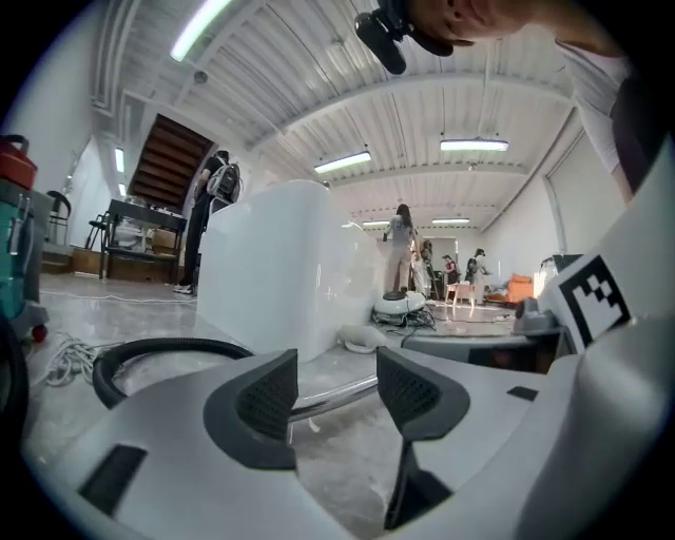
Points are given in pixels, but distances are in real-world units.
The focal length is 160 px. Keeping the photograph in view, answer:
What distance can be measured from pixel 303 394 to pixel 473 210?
6217 mm

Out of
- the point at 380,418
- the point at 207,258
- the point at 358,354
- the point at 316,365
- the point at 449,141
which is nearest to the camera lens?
the point at 380,418

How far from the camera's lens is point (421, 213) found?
16.011 feet

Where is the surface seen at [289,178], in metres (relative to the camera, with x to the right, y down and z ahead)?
(-1.184, -2.430, 3.690)

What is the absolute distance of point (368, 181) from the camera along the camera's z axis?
136.61 inches

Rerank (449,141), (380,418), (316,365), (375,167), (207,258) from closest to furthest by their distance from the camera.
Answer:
(380,418) < (316,365) < (207,258) < (449,141) < (375,167)

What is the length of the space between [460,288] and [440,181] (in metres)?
2.594

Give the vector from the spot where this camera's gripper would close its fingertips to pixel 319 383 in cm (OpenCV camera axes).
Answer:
(-4.9, 22.5, 24.2)

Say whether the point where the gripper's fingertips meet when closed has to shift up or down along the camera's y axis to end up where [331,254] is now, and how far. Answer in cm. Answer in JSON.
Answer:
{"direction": "up", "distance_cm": 11.7}

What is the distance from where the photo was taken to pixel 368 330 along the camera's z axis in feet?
1.864

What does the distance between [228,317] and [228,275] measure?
0.172 meters

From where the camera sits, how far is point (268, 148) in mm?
2710

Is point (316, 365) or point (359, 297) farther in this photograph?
point (359, 297)

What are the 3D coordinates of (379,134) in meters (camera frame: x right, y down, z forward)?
(0.780, -2.468, 2.264)

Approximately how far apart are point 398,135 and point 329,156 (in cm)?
146.4

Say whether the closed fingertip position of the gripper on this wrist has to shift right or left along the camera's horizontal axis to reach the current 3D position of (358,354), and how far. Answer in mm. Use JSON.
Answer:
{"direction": "right", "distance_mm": 75}

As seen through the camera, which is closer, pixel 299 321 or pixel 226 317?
pixel 299 321

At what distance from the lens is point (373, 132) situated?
7.346 ft

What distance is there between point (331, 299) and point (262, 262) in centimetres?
27.5

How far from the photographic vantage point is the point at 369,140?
8.020 feet

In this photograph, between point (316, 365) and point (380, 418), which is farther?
point (316, 365)

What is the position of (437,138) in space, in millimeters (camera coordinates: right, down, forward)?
(1813, -2392, 2051)

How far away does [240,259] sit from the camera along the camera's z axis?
55.1cm

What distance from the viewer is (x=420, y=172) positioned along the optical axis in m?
2.854

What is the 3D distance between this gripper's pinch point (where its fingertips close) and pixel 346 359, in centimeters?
46.7

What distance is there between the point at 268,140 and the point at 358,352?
3512 mm

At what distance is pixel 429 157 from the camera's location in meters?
2.547
